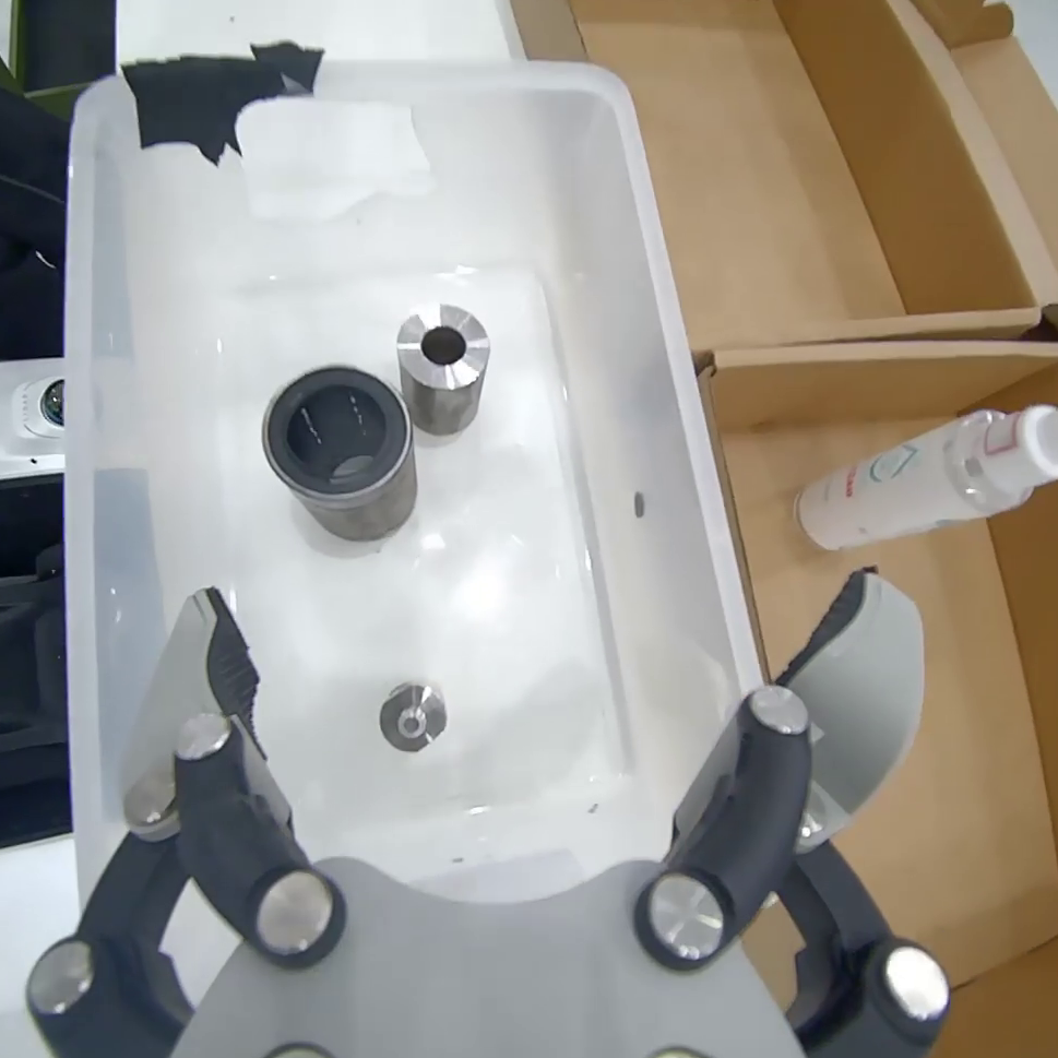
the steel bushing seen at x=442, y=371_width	3cm
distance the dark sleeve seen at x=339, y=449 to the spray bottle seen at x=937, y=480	24cm
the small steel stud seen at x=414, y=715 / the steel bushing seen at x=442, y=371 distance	14cm
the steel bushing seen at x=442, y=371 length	5cm
